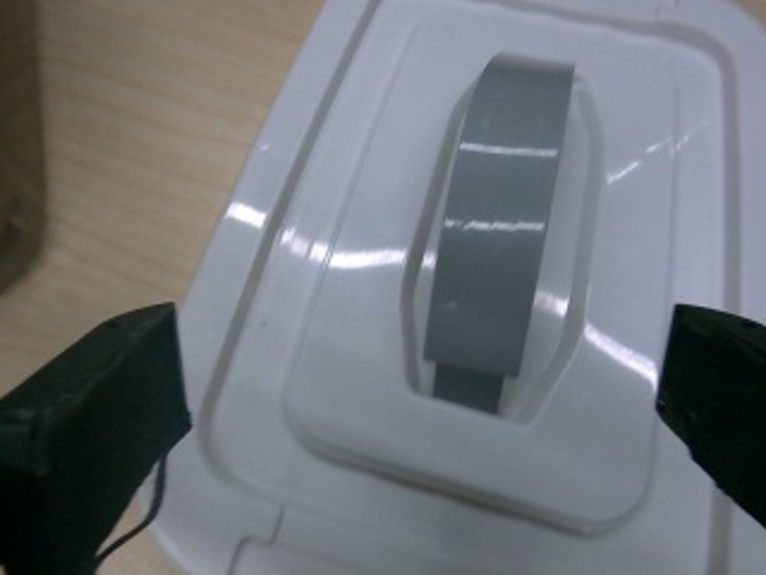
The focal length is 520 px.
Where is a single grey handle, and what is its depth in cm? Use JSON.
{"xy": [496, 252], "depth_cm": 12.4}
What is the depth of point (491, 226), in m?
0.12
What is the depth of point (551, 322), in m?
0.16
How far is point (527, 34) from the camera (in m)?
0.21
